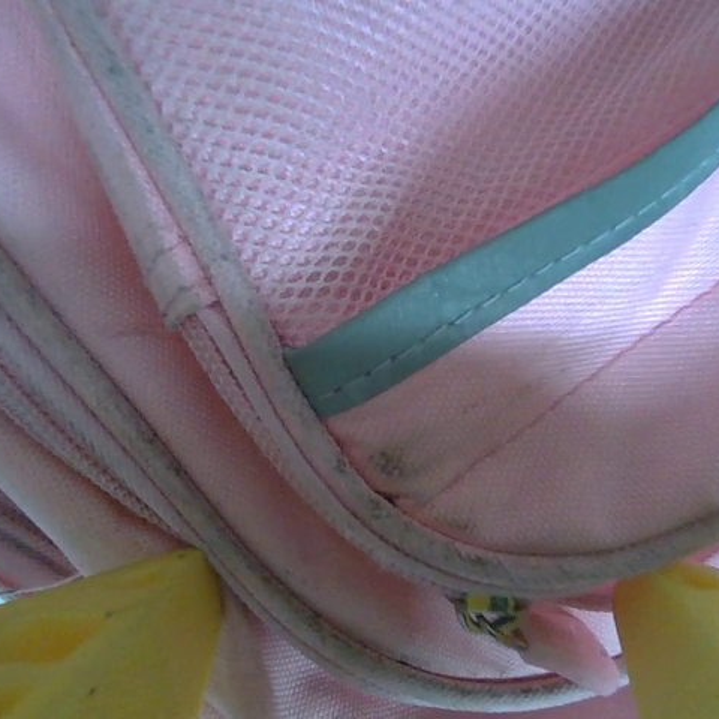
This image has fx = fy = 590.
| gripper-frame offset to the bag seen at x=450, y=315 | 0.00 m to the right; 0.04 m up; 0.01 m forward |
